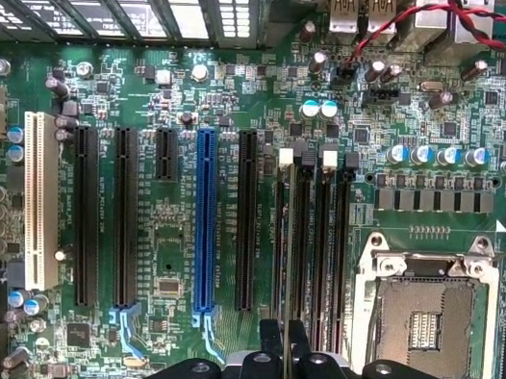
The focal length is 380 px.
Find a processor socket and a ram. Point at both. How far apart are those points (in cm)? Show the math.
Processor socket: at (423, 321), depth ~ 19.8 cm
Ram: at (284, 279), depth ~ 19.6 cm
Offset across the image ~ 7.7 cm
Depth offset = 19.8 - 19.6 = 0.2 cm
Straight-line distance = sqrt(offset across the image**2 + depth offset**2) = sqrt(7.7**2 + 0.2**2) = 7.7 cm
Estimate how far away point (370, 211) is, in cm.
19.6
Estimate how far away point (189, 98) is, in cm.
19.3
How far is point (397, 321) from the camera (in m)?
0.198
